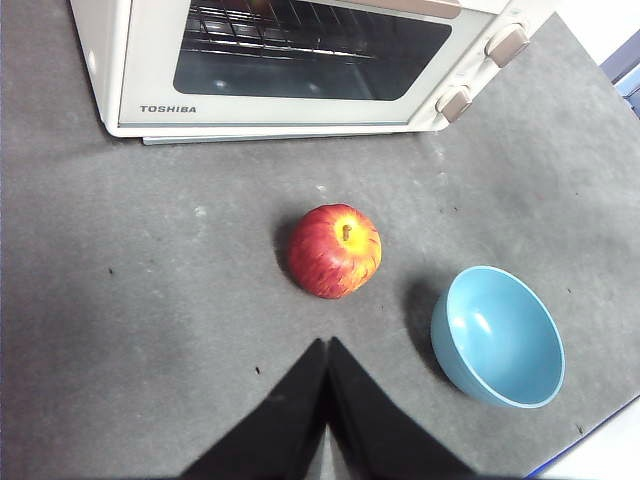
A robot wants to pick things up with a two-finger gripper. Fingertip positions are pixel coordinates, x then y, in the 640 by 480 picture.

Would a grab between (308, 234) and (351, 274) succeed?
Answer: No

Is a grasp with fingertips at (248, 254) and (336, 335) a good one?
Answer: No

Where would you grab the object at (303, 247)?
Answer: [[290, 217], [370, 292]]

